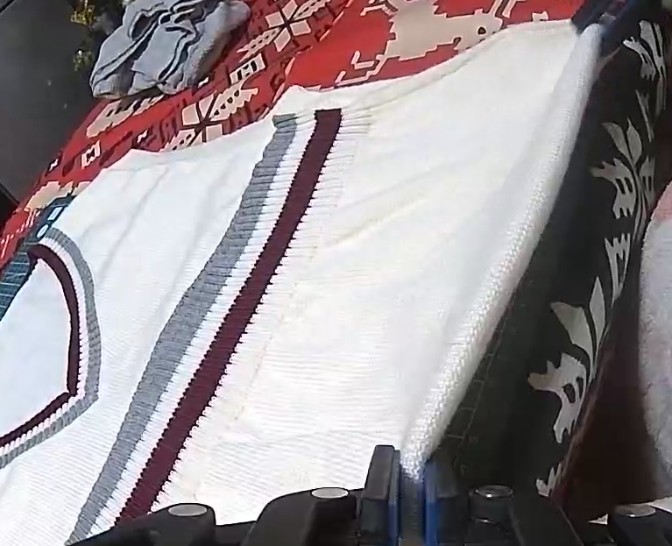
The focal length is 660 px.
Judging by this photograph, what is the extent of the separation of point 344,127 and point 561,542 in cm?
26.8

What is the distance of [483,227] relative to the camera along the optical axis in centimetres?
23.5

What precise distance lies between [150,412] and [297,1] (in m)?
0.410

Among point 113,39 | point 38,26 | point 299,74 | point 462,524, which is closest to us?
point 462,524

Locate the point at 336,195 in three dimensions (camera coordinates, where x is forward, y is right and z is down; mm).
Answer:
(294, 0, -35)

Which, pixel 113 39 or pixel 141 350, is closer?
pixel 141 350

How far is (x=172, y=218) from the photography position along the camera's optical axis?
0.368 m

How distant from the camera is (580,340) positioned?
0.206 m

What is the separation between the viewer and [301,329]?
250 millimetres

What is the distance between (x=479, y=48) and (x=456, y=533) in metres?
0.271

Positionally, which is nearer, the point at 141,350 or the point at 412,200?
the point at 412,200

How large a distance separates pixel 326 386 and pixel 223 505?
56mm

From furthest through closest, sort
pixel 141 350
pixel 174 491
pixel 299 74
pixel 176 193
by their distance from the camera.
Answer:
pixel 299 74 → pixel 176 193 → pixel 141 350 → pixel 174 491

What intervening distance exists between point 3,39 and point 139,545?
1795 millimetres

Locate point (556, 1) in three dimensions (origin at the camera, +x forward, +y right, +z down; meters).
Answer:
(0.333, 0.121, -0.157)

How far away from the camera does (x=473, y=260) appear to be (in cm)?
22.8

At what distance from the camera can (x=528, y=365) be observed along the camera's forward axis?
0.198 metres

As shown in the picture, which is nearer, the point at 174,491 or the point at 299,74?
the point at 174,491

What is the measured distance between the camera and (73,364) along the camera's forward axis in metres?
0.333

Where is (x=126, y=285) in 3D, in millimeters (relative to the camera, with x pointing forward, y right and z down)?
(351, -117, 6)

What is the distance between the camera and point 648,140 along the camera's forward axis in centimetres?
26.6

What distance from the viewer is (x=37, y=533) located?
0.852ft

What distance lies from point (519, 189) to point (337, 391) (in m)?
0.097
